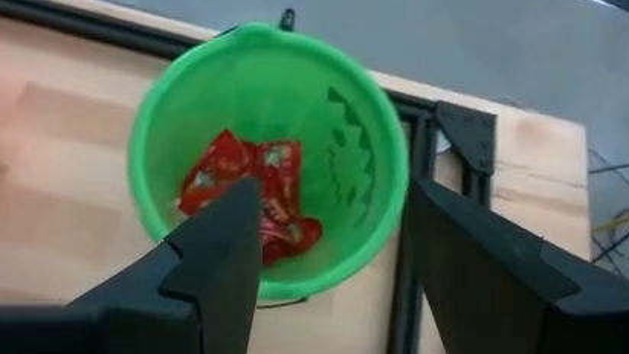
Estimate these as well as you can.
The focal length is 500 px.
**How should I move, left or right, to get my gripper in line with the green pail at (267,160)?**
My answer: left.

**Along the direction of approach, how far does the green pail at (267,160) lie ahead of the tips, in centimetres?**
27.8 cm more.

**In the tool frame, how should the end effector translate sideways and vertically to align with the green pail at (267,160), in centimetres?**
The gripper should go 4.0 cm to the left and 12.1 cm down.

